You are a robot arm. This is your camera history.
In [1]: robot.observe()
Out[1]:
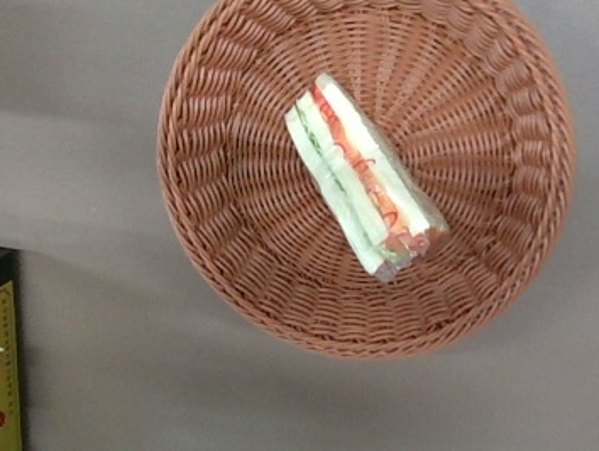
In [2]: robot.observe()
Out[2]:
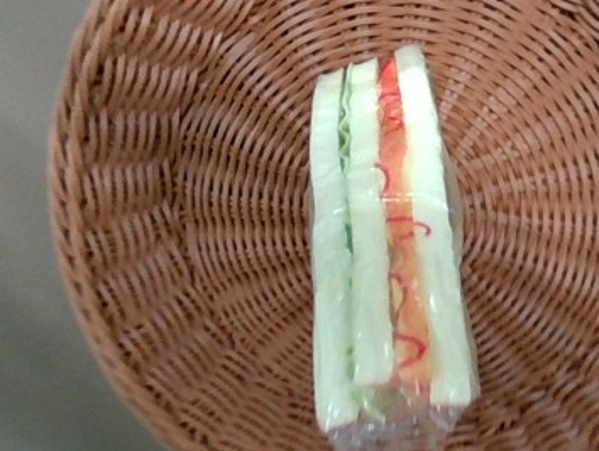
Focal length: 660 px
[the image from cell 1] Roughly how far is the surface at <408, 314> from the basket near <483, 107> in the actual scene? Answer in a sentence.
The segment joining the surface at <408, 314> and the basket near <483, 107> has a length of 16.9 centimetres.
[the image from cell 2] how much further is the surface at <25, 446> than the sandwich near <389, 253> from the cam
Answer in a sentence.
The extra depth of the surface at <25, 446> over the sandwich near <389, 253> is 17.0 centimetres.
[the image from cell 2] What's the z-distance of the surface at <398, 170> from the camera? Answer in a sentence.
The surface at <398, 170> appears at a camera distance of 23.6 centimetres.
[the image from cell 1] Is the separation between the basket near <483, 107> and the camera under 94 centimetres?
Yes.
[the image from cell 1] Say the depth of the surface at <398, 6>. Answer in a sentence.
The surface at <398, 6> sits 46.7 centimetres from the camera.
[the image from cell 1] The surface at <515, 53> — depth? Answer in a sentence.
The depth of the surface at <515, 53> is 43.1 centimetres.
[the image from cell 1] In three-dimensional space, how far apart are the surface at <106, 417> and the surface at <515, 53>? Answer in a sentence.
The distance from the surface at <106, 417> to the surface at <515, 53> is 47.6 centimetres.
